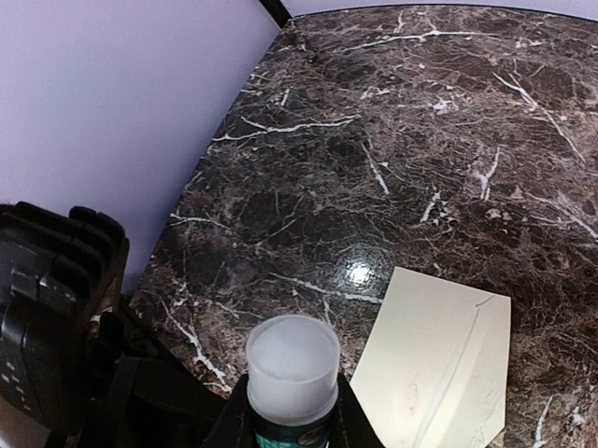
Input: which is deeper the point at <550, 325> or the point at <451, 198>
Output: point at <451, 198>
Input: distance the point at <322, 382> and the point at <461, 165>
(Unit: centimetres)
Output: 33.3
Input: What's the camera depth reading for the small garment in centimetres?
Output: not in this picture
Input: Which of the green glue stick and the point at <121, 410> is at the front, depth-wise?
Output: green glue stick
